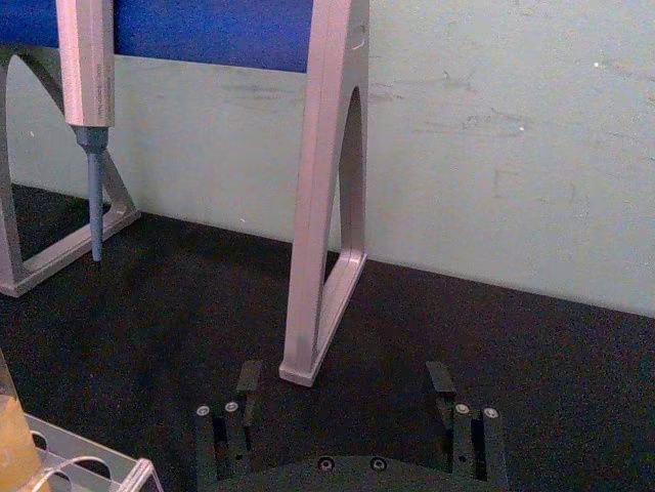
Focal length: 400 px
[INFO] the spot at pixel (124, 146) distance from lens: 46.4 cm
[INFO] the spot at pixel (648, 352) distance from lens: 32.9 cm
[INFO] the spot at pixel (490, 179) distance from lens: 35.3 cm
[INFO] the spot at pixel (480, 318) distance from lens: 35.6 cm
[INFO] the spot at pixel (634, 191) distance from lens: 32.4 cm
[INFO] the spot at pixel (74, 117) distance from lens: 25.1 cm
